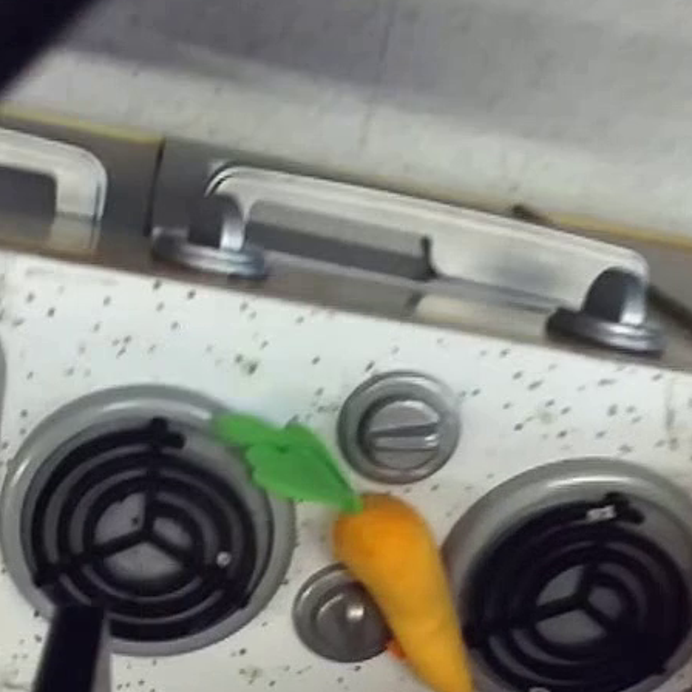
Query: Not the length, the width: how wide is the stove knob @ (400, 410)?
Result: approximately 2.0 inches
Query: Between the stove knob @ (400, 410) and the carrot plush toy @ (380, 536), what's the distance?
Result: approximately 2.2 inches
